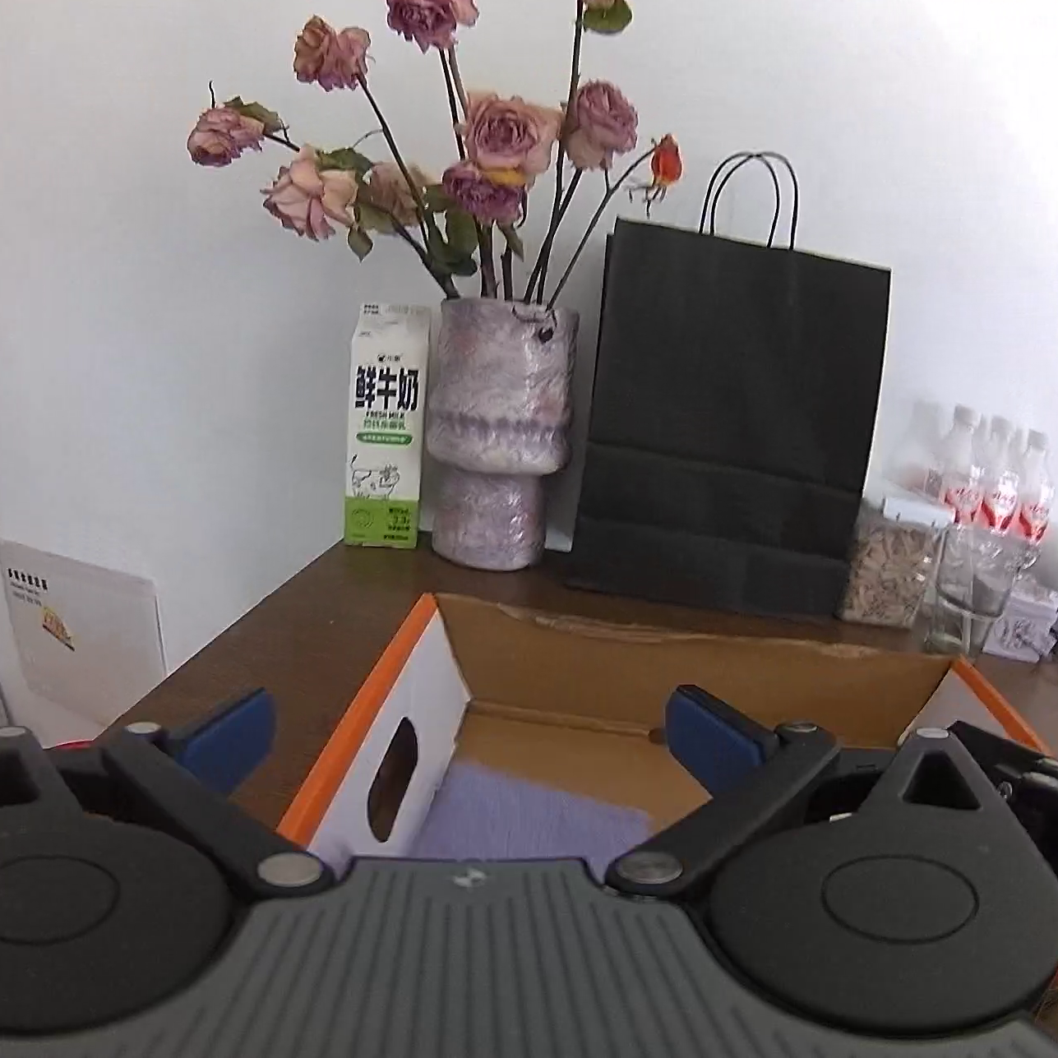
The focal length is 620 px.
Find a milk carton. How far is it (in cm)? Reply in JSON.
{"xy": [392, 339], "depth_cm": 54.3}
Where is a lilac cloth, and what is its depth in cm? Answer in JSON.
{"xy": [487, 815], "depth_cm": 25.8}
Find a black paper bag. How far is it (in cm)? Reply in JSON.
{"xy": [739, 362], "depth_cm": 46.9}
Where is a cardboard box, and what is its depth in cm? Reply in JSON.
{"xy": [547, 699], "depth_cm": 33.9}
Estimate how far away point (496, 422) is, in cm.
51.3
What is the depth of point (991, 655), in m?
0.44
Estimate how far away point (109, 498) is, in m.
0.79
